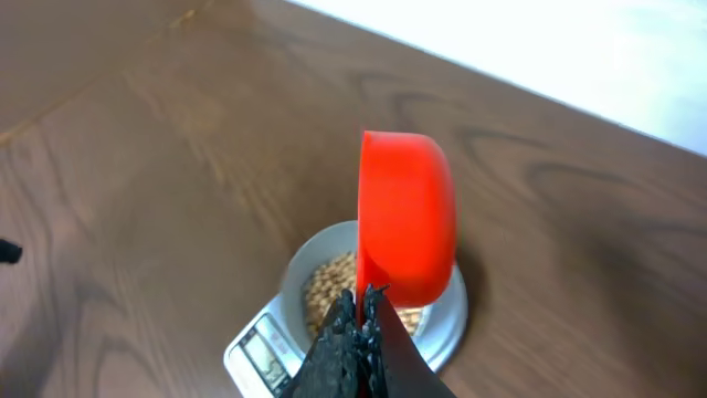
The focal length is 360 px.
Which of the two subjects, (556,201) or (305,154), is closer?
(556,201)

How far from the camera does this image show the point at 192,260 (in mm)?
433

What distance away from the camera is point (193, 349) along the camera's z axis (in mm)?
371

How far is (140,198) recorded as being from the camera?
0.517 m

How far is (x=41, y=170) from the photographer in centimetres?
62.0

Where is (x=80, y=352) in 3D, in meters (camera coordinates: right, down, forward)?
(-0.307, 0.176, 0.403)

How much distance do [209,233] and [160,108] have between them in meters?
0.315

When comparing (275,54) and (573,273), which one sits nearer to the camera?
(573,273)

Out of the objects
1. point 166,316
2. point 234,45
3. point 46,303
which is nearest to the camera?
point 166,316

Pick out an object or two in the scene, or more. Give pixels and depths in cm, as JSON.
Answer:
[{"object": "red plastic scoop", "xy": [408, 216], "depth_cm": 10.2}]

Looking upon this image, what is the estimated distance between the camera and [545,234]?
0.344 m

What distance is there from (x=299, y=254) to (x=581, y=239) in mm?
261

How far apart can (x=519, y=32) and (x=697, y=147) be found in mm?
208

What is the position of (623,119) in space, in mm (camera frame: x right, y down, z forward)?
(293, -83, 381)

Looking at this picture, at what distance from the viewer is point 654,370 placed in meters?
0.268

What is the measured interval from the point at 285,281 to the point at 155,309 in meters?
0.216

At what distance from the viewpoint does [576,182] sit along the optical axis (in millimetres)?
364

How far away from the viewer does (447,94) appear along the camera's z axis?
0.475 meters
